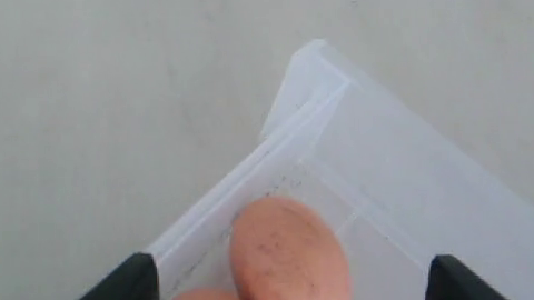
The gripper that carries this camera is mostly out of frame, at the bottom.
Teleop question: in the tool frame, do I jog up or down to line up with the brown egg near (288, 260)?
down

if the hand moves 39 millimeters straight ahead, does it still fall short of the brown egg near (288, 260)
yep

